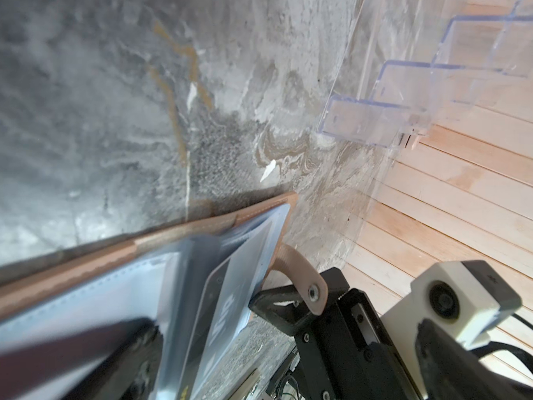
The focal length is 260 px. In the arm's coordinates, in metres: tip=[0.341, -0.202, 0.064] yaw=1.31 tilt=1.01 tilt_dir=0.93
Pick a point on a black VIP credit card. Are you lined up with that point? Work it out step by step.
Black VIP credit card: at (221, 305)
Going straight down, the gripper lands at: (209, 272)
Error right in the image ≈ 0.000 m
Error up in the image ≈ -0.030 m
Image right, in the arm's axes = (cos(yaw), sin(yaw)) = (cos(1.31), sin(1.31)) = (0.258, 0.966)
Image up, in the arm's axes = (-sin(yaw), cos(yaw)) = (-0.966, 0.258)
Move = error right × image right + error up × image up = 0.000 × (0.258, 0.966) + (-0.030) × (-0.966, 0.258) = (0.029, -0.008) m
Target = tip + move = (0.341, -0.202) + (0.029, -0.008) = (0.370, -0.210) m
Distance to move = √(0.029² + (-0.008)²) = 0.030 m
Lined up (within 0.02 m)? 0.030 ≥ 0.02, so no
